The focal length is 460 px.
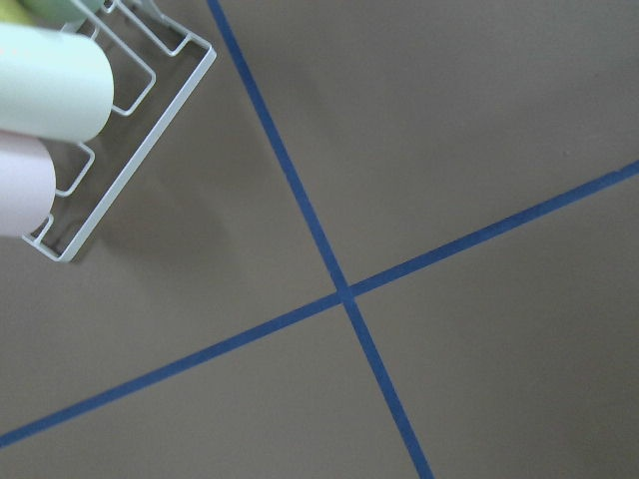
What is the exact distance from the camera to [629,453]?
13.21 inches

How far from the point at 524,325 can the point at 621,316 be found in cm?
7.1

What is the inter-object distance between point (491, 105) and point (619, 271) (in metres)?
0.162

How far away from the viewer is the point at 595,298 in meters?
0.351

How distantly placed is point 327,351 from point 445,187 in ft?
0.529

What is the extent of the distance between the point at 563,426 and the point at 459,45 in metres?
0.310

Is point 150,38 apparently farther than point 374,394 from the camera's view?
Yes

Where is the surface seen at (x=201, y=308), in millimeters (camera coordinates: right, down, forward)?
(-97, 54, 380)

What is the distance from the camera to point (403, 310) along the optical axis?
1.193 feet

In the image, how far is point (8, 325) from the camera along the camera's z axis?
1.294 ft

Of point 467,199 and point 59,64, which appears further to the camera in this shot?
point 467,199

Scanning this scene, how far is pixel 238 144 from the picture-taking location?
39.5 centimetres

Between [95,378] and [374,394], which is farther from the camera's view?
[95,378]

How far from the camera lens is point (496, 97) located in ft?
1.239

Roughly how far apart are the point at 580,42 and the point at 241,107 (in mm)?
285

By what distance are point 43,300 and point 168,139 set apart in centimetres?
17.4

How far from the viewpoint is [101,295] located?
38.9 centimetres

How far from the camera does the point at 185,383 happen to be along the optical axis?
373 mm

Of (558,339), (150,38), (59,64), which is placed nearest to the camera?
(59,64)

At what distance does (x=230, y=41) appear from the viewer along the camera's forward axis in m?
0.408

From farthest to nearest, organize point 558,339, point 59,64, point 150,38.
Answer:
point 150,38 > point 558,339 > point 59,64

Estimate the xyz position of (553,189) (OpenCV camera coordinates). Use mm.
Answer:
(183, -42, 364)

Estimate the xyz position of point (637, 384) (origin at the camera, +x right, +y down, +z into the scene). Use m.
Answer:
(0.234, 0.105, 0.341)
